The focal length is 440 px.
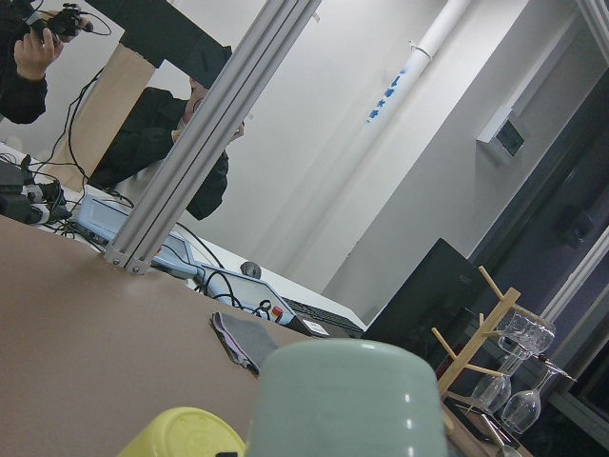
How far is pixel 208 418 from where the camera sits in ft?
0.726

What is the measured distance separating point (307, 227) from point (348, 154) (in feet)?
1.775

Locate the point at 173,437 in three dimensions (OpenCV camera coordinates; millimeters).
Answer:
(-58, 91, 195)

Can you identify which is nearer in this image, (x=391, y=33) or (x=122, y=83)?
(x=122, y=83)

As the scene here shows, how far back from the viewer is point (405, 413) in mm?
110

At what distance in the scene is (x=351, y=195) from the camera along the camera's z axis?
9.203 feet

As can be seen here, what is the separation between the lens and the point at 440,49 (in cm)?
272.2

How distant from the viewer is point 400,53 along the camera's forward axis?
114.51 inches

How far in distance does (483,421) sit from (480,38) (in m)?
2.196

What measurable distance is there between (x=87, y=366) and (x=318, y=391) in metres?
0.420

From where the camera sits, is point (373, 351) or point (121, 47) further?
point (121, 47)

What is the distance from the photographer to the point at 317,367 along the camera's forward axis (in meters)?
0.116

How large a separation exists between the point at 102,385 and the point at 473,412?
3.443 ft

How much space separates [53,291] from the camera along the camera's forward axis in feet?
1.734

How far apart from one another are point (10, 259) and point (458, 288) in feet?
3.582

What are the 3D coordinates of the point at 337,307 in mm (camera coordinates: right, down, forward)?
(134, 320, 1839)

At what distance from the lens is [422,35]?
292.5 centimetres

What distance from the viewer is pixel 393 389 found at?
112mm

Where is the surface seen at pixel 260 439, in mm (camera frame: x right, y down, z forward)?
(-12, 54, 114)

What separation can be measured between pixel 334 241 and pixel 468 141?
1013 millimetres

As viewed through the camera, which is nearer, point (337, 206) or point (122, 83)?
point (122, 83)

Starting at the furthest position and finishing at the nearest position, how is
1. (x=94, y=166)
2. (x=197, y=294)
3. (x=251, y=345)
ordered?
1. (x=94, y=166)
2. (x=197, y=294)
3. (x=251, y=345)

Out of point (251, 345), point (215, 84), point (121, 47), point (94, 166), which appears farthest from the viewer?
point (94, 166)
